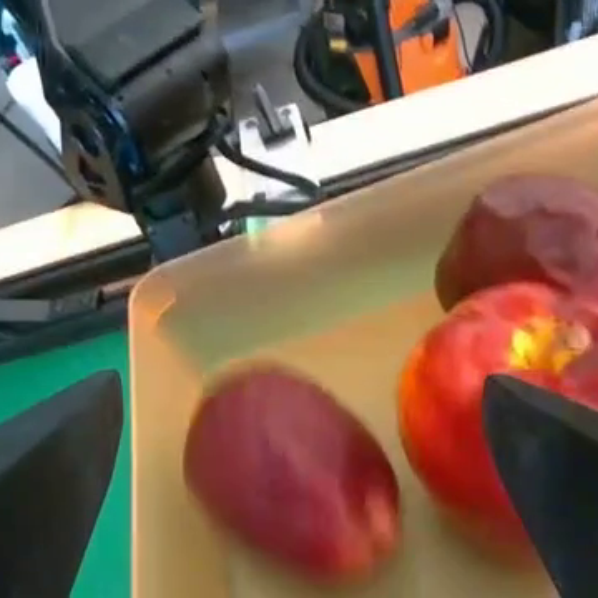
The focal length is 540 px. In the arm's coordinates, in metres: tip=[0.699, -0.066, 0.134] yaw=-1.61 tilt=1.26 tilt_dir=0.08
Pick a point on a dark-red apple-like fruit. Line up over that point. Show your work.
Dark-red apple-like fruit: pixel (291, 479)
Where the gripper would land: (368, 526)
Gap right in the image ~ -0.018 m
Gap up in the image ~ 0.013 m
Image right, in the arm's axes = (cos(yaw), sin(yaw)) = (cos(-1.61), sin(-1.61)) = (-0.039, -0.999)
Image up, in the arm's axes = (-sin(yaw), cos(yaw)) = (0.999, -0.039)
Move = gap right * image right + gap up * image up = -0.018 * (-0.039, -0.999) + 0.013 * (0.999, -0.039) = (0.014, 0.017) m
Goal = tip + move = (0.699, -0.066) + (0.014, 0.017) = (0.713, -0.049) m
Distance to move = sqrt(0.014**2 + 0.017**2) = 0.022 m
Already lined up (within 0.02 m)? 0.022 >= 0.02, so no
